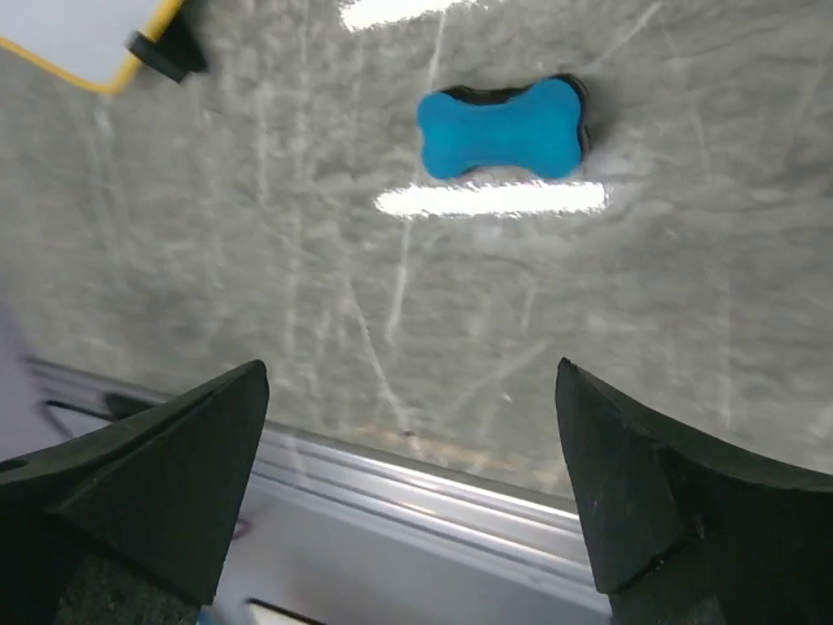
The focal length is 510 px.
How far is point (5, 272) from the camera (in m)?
0.588
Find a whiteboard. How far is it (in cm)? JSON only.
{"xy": [91, 39], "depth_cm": 28.1}
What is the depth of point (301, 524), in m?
0.526
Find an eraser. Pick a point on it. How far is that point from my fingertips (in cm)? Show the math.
Where the fingertips would meet: pixel (408, 373), depth ≈ 14.9 cm
Eraser: pixel (504, 128), depth ≈ 20.8 cm
Forward = object depth - fingertip depth = 20.8 - 14.9 = 5.9 cm
Right of the fingertips ≈ 3.7 cm
Down from the fingertips ≈ -9.2 cm
Straight-line distance = sqrt(forward^2 + right^2 + down^2) = sqrt(5.9^2 + 3.7^2 + (-9.2)^2) = 11.5 cm
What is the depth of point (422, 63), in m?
0.234
